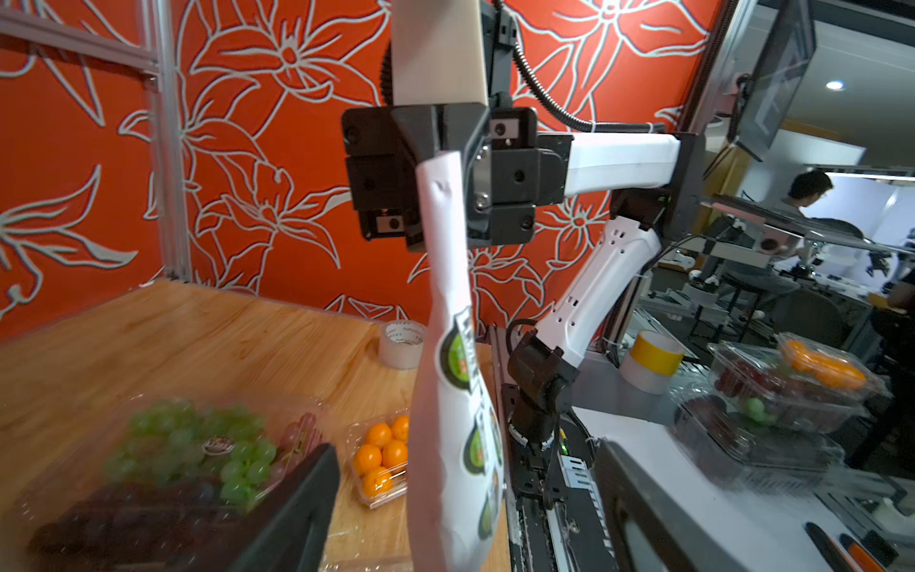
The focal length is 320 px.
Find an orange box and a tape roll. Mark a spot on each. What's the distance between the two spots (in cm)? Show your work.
Orange box: at (381, 461), depth ≈ 37.7 cm
Tape roll: at (402, 344), depth ≈ 56.6 cm
Difference across the image ≈ 9.1 cm
Depth difference = 56.6 - 37.7 = 18.9 cm
Total distance = √(difference across the image² + depth difference²) = √(9.1² + 18.9²) = 21.0 cm
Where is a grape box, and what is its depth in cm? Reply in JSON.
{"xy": [188, 456], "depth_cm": 28.6}
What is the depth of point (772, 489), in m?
0.472
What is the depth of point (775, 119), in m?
0.624
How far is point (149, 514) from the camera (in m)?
0.250
